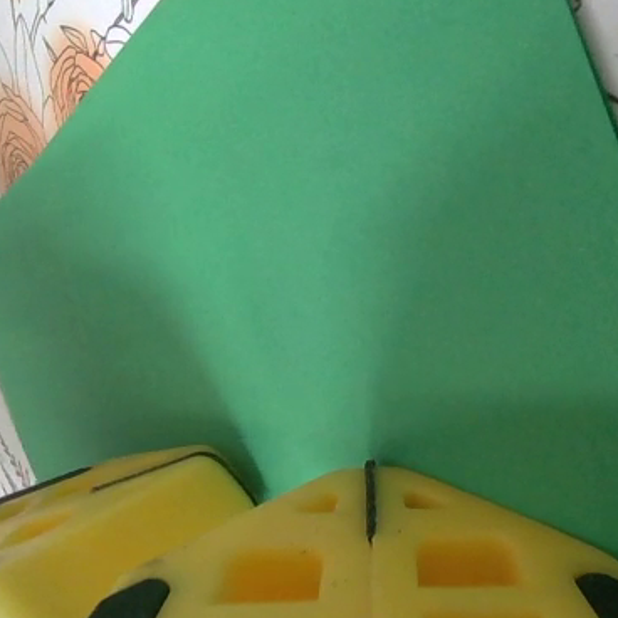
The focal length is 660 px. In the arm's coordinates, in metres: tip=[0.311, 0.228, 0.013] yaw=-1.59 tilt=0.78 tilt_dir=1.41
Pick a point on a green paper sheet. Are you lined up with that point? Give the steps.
Green paper sheet: pixel (333, 229)
Where the gripper would land if it went straight down: (371, 499)
Gap right in the picture: about -0.005 m
Gap up in the picture: about 0.040 m
Picture right, in the arm's axes = (cos(yaw), sin(yaw)) = (cos(-1.59), sin(-1.59)) = (-0.019, -1.000)
Picture up, in the arm's axes = (-sin(yaw), cos(yaw)) = (1.000, -0.019)
Move = gap right * picture right + gap up * picture up = -0.005 * (-0.019, -1.000) + 0.040 * (1.000, -0.019) = (0.040, 0.004) m
Goal = tip + move = (0.311, 0.228) + (0.040, 0.004) = (0.351, 0.232) m
Distance to move = sqrt(0.040^2 + 0.004^2) = 0.040 m
Lined up (within 0.02 m)? 0.040 >= 0.02, so no
